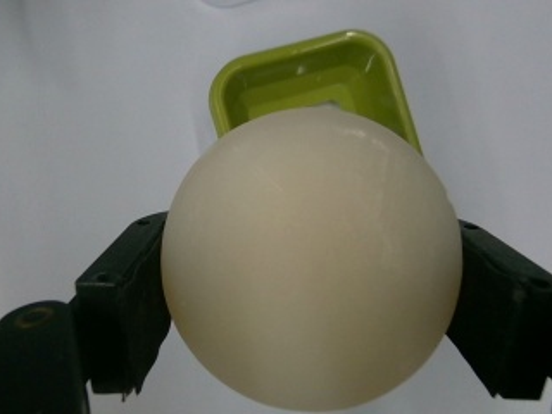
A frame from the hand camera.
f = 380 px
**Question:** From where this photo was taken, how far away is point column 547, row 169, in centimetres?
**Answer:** 23 cm

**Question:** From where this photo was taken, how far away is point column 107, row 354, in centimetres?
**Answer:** 7 cm

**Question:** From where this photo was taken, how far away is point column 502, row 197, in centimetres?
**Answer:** 22 cm

